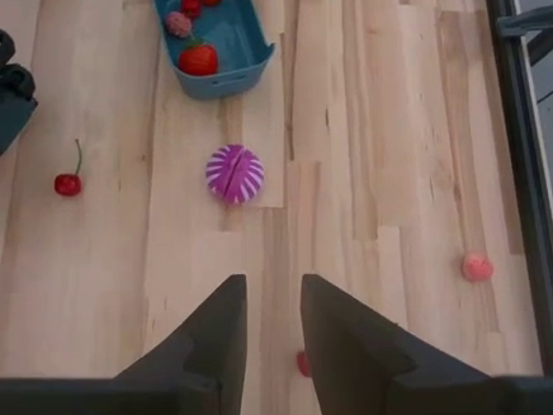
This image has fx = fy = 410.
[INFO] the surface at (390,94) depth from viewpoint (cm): 47.5
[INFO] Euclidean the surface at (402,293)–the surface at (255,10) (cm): 33.7
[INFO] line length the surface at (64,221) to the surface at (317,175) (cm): 26.2
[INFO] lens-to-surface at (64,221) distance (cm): 38.6
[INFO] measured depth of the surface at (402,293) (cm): 41.7
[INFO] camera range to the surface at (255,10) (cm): 45.1
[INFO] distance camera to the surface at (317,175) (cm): 43.7
